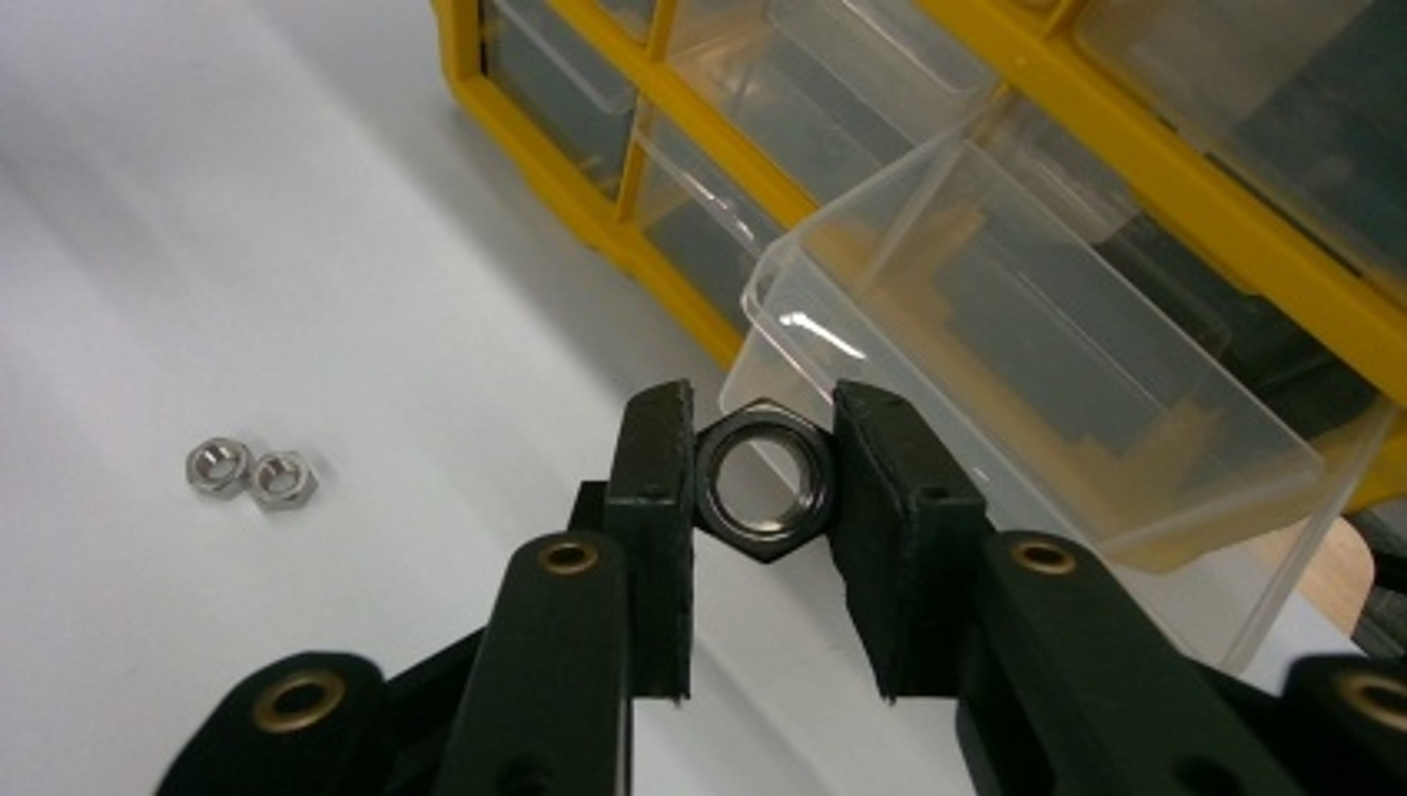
(1) In the real world, how wide is the small silvery hex nut seen at column 217, row 462? Answer in centimetres. Tell me briefly.
Solution: 2.2 cm or so.
(2) Tell me how far into the scene the small silvery hex nut seen at column 217, row 462 sits, measured from the camera. Answer in centimetres. Tell me briefly.
Solution: Roughly 28.9 cm from the viewpoint.
